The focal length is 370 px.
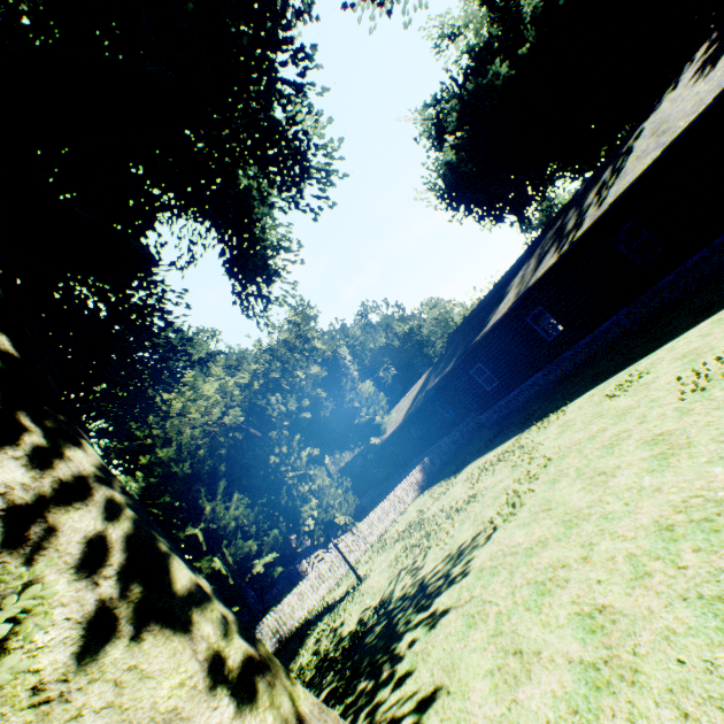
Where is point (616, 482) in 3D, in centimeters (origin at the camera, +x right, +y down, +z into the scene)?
(458, 216, 660)

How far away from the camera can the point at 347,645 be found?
10.7m

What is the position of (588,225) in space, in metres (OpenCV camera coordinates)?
(8.80, -5.26, 14.27)

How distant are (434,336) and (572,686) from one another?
54.7 m

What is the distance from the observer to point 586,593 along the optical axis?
4807 mm

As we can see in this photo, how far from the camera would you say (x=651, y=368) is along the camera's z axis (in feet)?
34.0

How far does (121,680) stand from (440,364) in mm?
23269

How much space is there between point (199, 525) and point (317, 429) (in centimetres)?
1493

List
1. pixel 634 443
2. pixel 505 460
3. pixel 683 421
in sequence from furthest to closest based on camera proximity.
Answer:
1. pixel 505 460
2. pixel 634 443
3. pixel 683 421

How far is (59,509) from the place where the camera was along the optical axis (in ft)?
12.0

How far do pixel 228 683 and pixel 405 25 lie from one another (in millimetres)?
21746

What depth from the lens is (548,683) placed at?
13.4 ft

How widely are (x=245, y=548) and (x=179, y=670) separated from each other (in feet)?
89.9

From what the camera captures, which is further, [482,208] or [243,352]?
[243,352]

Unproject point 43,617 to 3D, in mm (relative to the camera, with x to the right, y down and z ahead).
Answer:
(-2630, 2112, 3025)

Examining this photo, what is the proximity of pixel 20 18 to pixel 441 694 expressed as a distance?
23389 mm

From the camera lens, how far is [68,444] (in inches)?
171

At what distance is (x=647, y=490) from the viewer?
5.71 meters

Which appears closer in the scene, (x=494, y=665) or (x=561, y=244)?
(x=494, y=665)

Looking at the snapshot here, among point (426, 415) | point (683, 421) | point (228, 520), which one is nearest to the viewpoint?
point (683, 421)

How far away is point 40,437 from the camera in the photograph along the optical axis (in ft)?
13.6

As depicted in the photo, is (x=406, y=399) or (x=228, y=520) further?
(x=406, y=399)

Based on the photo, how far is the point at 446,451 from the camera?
2543 cm
